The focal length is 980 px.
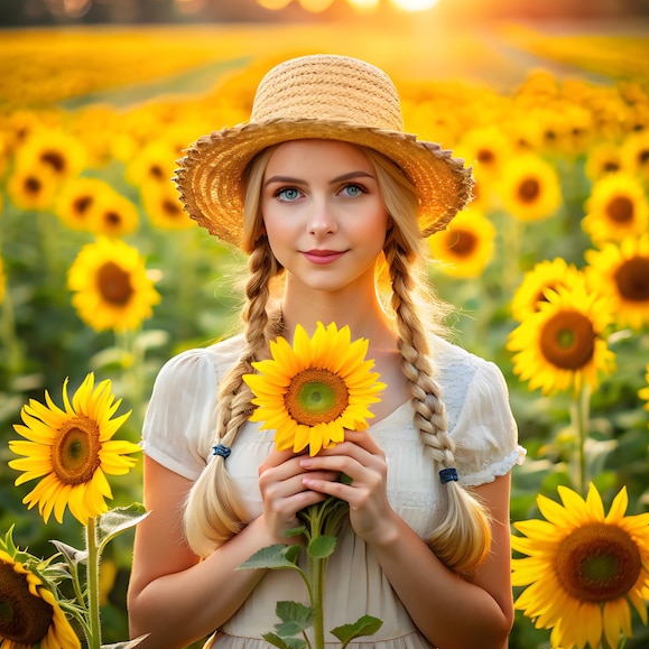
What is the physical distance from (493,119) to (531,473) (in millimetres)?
3366

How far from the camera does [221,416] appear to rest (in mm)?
1780

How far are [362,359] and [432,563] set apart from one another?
1.62ft

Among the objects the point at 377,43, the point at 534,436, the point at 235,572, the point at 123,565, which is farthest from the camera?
the point at 377,43

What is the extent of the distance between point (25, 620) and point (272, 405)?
47cm

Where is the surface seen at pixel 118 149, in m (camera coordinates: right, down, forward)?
(-1.28, -1.08, 6.04)

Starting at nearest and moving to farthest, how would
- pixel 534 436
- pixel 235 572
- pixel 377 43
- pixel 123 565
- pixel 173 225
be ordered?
1. pixel 235 572
2. pixel 123 565
3. pixel 534 436
4. pixel 173 225
5. pixel 377 43

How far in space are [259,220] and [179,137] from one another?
4.11 meters

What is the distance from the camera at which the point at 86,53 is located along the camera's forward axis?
594cm

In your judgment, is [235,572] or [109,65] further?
[109,65]

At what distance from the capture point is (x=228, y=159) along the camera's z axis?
6.13ft

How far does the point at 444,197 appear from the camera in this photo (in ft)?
6.35

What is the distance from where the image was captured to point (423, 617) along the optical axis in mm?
1735

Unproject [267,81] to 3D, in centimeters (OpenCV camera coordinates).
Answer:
(-11, -46, 183)

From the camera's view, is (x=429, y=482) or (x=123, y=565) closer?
(x=429, y=482)

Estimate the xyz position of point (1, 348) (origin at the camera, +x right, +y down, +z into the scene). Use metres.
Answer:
(-1.69, 0.12, 5.10)

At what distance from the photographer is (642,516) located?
1.59 meters

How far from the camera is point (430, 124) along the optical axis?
242 inches

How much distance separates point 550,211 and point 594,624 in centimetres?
364

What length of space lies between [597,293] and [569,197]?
9.87 ft

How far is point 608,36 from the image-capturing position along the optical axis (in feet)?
18.4

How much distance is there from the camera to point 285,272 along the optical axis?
200cm

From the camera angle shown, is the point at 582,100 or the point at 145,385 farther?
the point at 582,100
